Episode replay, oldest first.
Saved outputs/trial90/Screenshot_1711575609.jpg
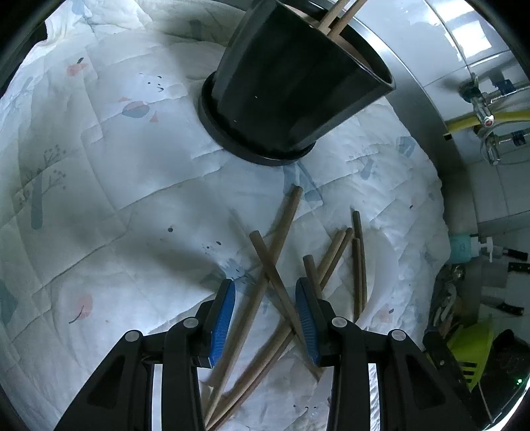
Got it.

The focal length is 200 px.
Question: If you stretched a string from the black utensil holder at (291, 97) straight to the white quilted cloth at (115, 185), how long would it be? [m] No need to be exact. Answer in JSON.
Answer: {"result_m": 0.12}

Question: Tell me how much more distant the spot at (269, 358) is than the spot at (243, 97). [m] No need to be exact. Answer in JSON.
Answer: {"result_m": 0.03}

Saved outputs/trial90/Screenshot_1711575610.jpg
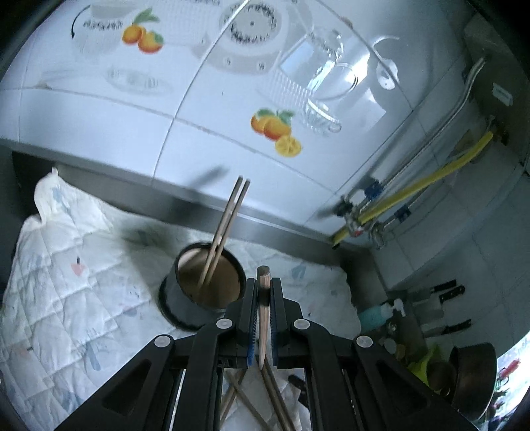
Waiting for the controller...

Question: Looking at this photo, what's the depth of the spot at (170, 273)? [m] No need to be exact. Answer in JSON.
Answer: {"result_m": 0.25}

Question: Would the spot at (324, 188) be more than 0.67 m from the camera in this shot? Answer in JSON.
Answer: {"result": false}

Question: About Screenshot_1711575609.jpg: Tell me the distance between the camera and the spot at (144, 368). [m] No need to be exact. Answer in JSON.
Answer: {"result_m": 0.05}

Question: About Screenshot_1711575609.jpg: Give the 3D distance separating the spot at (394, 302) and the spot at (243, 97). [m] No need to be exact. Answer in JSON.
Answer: {"result_m": 0.28}

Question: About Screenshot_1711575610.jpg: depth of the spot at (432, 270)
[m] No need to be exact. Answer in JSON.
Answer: {"result_m": 0.58}

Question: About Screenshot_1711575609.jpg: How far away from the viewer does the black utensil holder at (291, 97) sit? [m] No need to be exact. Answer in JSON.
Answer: {"result_m": 0.09}

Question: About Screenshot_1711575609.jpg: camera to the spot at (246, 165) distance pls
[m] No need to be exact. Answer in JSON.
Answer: {"result_m": 0.15}

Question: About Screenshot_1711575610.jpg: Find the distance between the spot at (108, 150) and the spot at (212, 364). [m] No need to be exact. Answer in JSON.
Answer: {"result_m": 0.33}

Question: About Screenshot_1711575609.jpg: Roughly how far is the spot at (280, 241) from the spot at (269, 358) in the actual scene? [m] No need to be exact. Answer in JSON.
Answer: {"result_m": 0.09}

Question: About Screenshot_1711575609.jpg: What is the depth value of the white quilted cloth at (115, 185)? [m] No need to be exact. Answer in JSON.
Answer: {"result_m": 0.10}

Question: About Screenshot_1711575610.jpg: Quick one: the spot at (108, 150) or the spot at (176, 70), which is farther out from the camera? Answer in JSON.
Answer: {"result": "spot at (108, 150)"}

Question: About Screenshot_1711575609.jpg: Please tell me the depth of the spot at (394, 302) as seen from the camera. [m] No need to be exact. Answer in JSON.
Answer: {"result_m": 0.22}

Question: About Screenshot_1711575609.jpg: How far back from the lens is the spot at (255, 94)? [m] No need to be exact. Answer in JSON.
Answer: {"result_m": 0.10}

